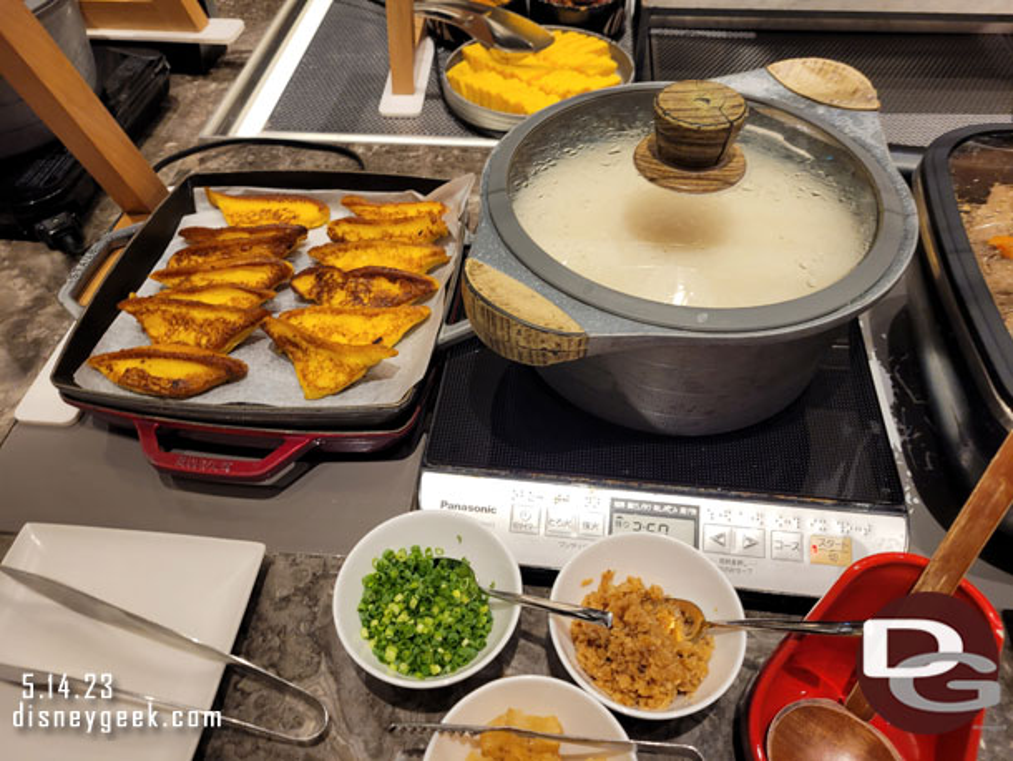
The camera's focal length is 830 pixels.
**Question:** Width across the white ceramic bowl @ <675, 582>, please. Report lengths in centimeters.
**Answer:** 11.1 cm

**Question:** I'm wondering whether the bowl of green onion @ <425, 598> is less wide than 20 cm. Yes or no?
**Answer:** yes

**Question:** Say the depth of the bowl of green onion @ <425, 598>. Report lengths in centimeters.
**Answer:** 46.4 cm

**Question:** Please report the distance between the lens and the white ceramic bowl @ <675, 582>. Report lengths in centimeters.
**Answer:** 47.0 cm

